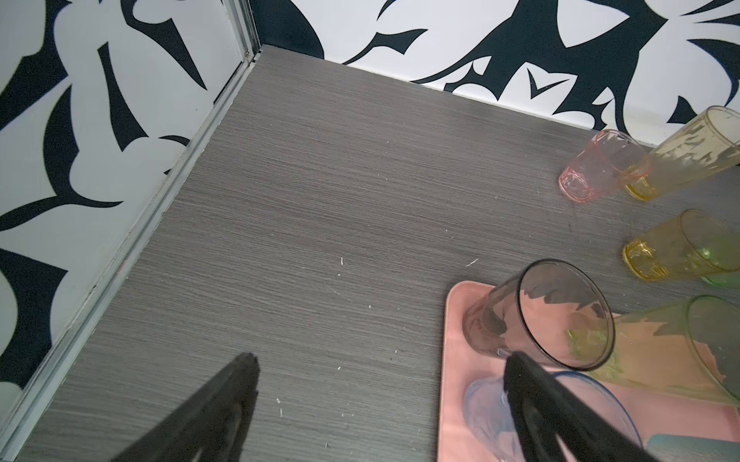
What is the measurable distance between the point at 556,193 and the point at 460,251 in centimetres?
22.4

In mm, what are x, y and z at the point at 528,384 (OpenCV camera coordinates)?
(45, 46, 78)

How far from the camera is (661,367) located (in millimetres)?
242

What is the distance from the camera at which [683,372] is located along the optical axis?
22.5cm

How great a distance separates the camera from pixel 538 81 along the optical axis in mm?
517

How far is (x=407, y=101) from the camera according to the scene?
1.652 ft

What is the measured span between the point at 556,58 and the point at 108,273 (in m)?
0.789

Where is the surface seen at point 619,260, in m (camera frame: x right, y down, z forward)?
(0.385, 0.061, 0.414)

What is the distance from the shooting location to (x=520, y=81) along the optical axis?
52.5 centimetres

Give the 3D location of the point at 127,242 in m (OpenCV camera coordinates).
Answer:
(-0.362, 0.030, 0.370)

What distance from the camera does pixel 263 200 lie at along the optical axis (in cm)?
37.5

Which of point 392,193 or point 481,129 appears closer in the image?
point 392,193

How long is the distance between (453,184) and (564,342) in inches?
9.97

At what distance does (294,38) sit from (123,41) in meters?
0.295

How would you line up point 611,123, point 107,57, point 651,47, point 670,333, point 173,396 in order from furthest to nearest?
point 611,123 > point 651,47 > point 107,57 > point 173,396 > point 670,333

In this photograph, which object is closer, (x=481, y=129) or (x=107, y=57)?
(x=107, y=57)

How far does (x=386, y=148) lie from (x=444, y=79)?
8.98 inches

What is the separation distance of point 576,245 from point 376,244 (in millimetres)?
324

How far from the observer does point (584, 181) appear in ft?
1.385

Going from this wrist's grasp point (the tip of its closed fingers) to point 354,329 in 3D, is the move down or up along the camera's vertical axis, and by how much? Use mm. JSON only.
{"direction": "down", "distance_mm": 75}

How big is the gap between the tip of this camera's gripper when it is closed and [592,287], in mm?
226

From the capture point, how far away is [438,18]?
1.517 feet

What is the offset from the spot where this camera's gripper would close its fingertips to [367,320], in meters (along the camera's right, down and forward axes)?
(-0.013, 0.066, 0.229)

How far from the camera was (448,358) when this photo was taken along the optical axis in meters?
0.315

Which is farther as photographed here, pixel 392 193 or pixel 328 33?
pixel 328 33

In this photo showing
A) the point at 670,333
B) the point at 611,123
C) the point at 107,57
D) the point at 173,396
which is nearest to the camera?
the point at 670,333

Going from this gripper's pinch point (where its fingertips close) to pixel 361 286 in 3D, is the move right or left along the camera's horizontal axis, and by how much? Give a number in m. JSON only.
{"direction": "left", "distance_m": 0.023}
